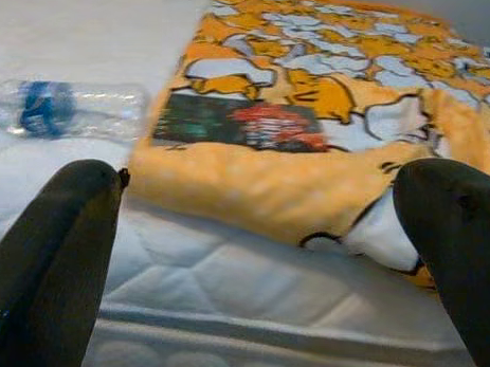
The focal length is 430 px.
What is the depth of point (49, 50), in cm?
69.8
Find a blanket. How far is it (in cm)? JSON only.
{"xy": [397, 90], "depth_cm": 59.7}
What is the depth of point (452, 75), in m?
0.82
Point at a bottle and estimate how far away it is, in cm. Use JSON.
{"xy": [47, 109], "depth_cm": 46.6}
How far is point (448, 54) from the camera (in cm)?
96.0
